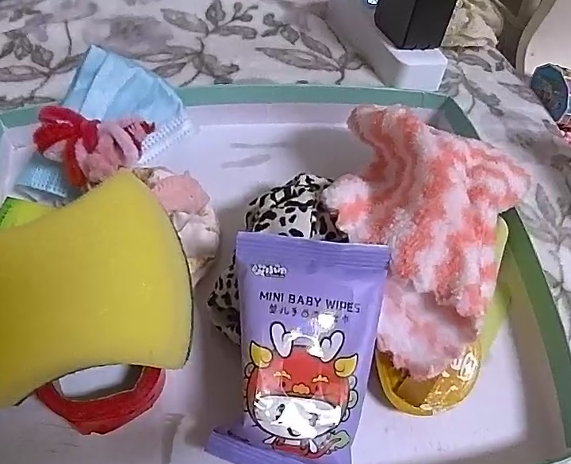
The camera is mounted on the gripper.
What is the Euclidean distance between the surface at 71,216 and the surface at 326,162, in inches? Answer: 6.5 in.
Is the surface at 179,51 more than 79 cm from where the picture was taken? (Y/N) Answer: N.
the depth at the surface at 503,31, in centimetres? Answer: 44.6 cm.
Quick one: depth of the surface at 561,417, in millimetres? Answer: 202 mm.
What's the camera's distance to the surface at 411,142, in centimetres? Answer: 21.5 cm.
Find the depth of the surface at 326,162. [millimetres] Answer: 290 mm.
